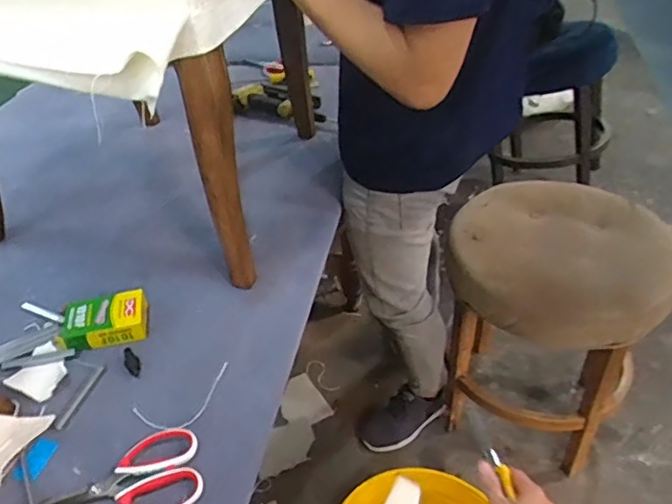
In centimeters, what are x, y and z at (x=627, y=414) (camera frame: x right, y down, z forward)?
(75.4, 42.1, 156.3)

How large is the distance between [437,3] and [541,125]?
6.388 feet

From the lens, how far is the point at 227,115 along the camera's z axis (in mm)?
722

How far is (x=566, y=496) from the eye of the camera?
53.90 inches

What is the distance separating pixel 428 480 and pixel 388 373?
0.619m

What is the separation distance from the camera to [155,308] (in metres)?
0.858

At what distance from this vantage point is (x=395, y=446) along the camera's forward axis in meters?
1.555

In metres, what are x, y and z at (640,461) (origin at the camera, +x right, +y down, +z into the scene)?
(0.735, 0.509, 1.465)

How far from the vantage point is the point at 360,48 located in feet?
2.416

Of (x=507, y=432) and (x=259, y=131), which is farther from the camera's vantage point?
(x=507, y=432)

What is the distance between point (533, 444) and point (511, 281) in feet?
1.790

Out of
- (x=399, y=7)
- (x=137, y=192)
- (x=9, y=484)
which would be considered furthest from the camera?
(x=137, y=192)

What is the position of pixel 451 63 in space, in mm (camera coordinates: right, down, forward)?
(140, -231, 723)

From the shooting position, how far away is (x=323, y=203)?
106.7 centimetres

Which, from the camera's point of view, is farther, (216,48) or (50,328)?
(50,328)

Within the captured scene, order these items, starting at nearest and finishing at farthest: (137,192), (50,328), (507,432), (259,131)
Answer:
(50,328)
(137,192)
(259,131)
(507,432)

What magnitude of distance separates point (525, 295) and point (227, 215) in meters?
0.590

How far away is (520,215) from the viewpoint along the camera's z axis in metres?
1.296

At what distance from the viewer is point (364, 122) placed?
37.35 inches

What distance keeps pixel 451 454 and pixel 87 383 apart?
0.998 metres

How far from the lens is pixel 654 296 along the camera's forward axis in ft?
3.602

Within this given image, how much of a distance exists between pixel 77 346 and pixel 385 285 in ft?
1.908

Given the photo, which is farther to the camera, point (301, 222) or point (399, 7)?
point (301, 222)
